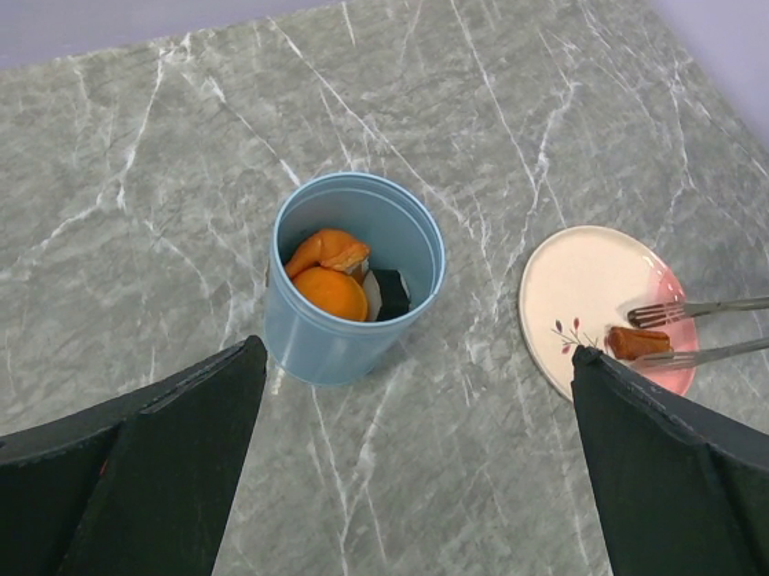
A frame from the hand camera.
Would moving the gripper 230 millimetres in its pointing direction leave it still before the orange round @ (337, 294)?
=> no
How much reach is still needed along the approach axis to get level with the plate @ (588, 275)?
=> 293 millimetres
lateral offset of the orange round @ (337, 294) from the gripper fingers?
=> left by 64 millimetres
L/R offset to the plate @ (588, 275) from the tips?
=> right by 159 millimetres
